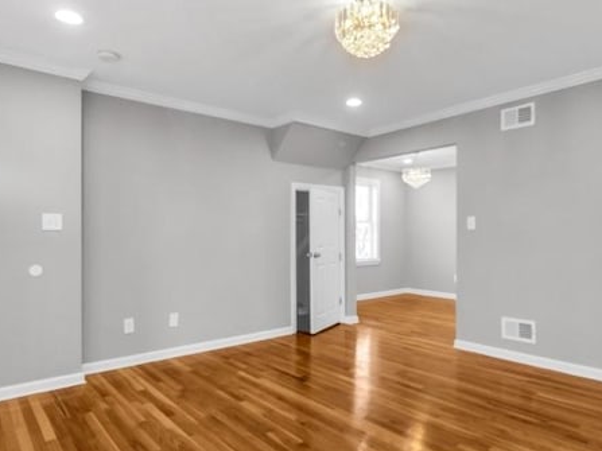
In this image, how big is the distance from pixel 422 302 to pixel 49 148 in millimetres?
6456

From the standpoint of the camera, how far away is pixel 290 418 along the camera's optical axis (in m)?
2.92

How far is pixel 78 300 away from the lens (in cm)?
365

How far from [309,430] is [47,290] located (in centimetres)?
248

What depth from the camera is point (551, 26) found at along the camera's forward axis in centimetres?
273

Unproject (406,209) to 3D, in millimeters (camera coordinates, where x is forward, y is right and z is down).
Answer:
(8716, 2326, -365)

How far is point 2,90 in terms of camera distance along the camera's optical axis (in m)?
3.31

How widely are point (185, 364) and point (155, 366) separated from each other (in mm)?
283

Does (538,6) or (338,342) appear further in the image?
(338,342)

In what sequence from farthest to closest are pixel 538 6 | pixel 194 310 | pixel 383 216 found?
1. pixel 383 216
2. pixel 194 310
3. pixel 538 6

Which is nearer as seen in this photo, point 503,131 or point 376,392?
point 376,392

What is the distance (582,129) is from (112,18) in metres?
4.09

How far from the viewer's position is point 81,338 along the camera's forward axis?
12.3ft

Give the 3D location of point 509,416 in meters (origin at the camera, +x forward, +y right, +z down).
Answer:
(2.90, 1.52, 1.38)

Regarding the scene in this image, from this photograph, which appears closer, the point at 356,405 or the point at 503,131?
the point at 356,405

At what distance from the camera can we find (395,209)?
27.9ft

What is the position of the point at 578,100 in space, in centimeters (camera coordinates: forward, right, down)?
(367, 264, -119)

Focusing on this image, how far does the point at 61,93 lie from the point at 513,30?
374 centimetres

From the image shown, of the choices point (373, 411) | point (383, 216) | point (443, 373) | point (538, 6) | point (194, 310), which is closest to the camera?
point (538, 6)

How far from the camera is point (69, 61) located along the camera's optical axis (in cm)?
340

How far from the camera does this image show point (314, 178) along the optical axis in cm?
576

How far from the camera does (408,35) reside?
9.40 feet

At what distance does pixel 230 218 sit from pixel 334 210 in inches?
66.7
